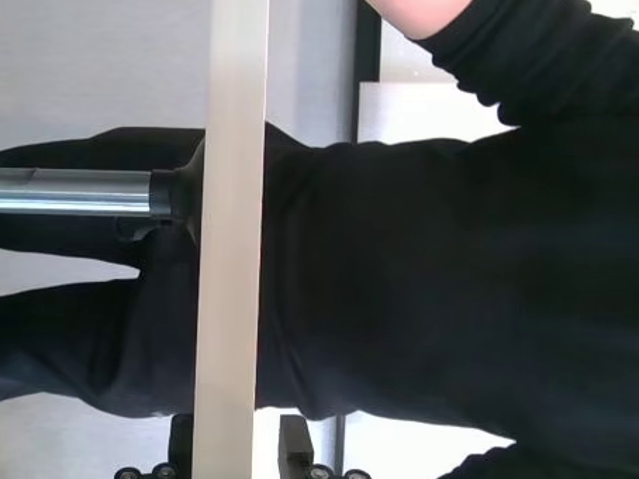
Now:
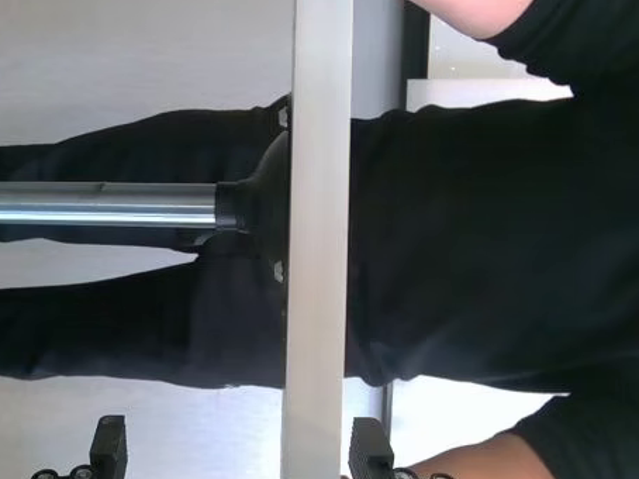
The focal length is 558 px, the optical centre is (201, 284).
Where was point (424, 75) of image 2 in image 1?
[376, 78]
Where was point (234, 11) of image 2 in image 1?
[192, 13]
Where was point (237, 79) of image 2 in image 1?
[195, 80]
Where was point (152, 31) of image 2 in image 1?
[111, 31]
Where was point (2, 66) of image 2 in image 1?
out of view
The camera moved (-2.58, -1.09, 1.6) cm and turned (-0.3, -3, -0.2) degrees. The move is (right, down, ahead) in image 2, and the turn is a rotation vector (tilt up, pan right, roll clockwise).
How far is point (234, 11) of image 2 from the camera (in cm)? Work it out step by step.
Match in image 1: (192, 13)
Lens distortion: small
Without the rotation = (192, 13) rotated by (0.3, 3, 0.2) degrees = (222, 9)
Parallax in x = 222 - 234 = -12 px
Pixels from centre = 222 - 201 = 21 px
Depth = (focal length · move right - pixels from centre · move ahead) / parallax = (558 · (-2.58) - 21 · 1.6) / (-12) = (-1439.64 - 33.6) / (-12) = -1473.24 / (-12) = 122.8 cm
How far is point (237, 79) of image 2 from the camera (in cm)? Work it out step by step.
Match in image 1: (195, 80)
Lens distortion: small
Without the rotation = (195, 80) rotated by (0.3, 3, 0.2) degrees = (225, 77)
Parallax in x = 225 - 237 = -12 px
Pixels from centre = 225 - 201 = 24 px
Depth = (focal length · move right - pixels from centre · move ahead) / parallax = (558 · (-2.58) - 24 · 1.6) / (-12) = (-1439.64 - 38.4) / (-12) = -1478.04 / (-12) = 123.2 cm
